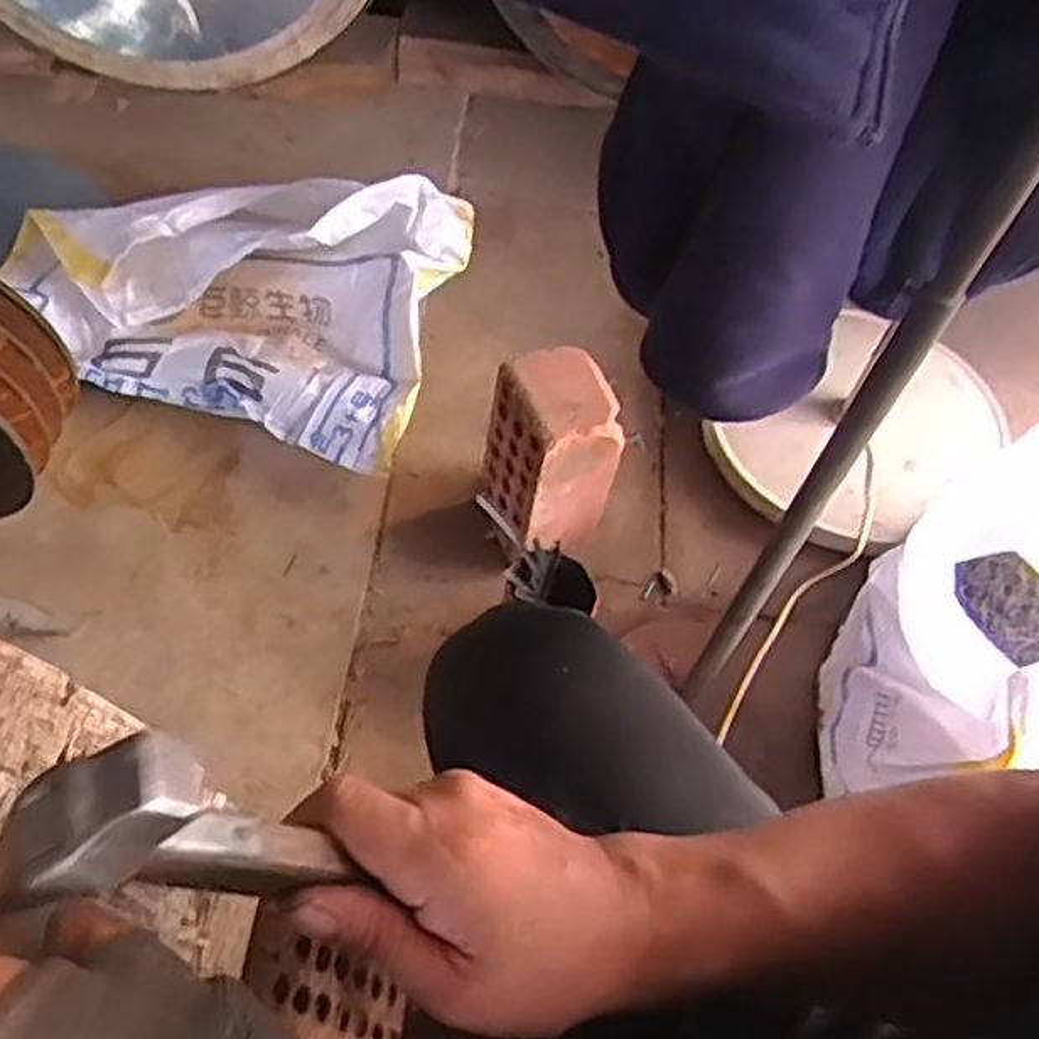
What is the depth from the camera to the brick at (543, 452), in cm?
94.5
